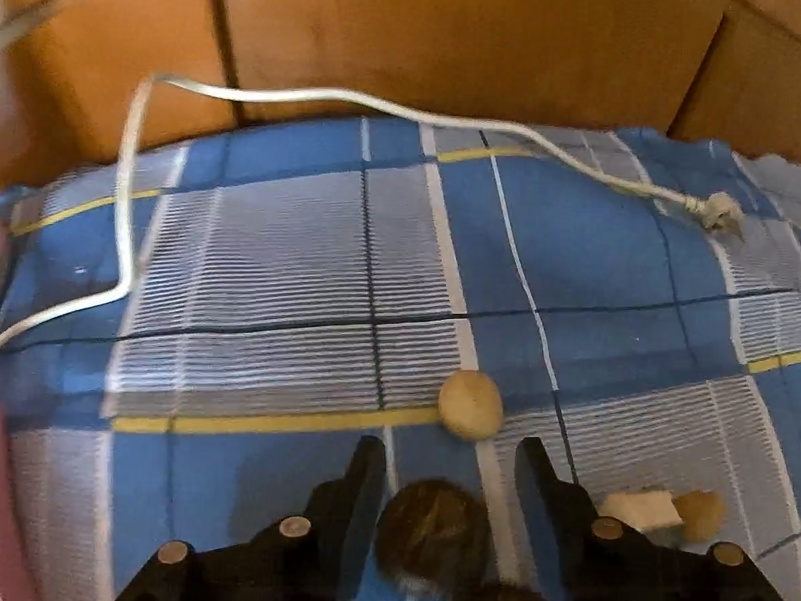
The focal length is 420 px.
**Question:** Can the hand, opened 4 cm, get around the tan round fruit near (470, 406)?
**Answer:** Yes.

**Question:** Estimate depth: the dark fuzzy fruit near (432, 537).
**Answer:** 13.1 cm.

**Question:** What is the Euclidean distance between the dark fuzzy fruit near (432, 537) and the tan round fruit near (470, 406)?
**Answer:** 5.3 cm.

**Question:** What's the depth to the tan round fruit near (470, 406)?
**Answer:** 16.1 cm.

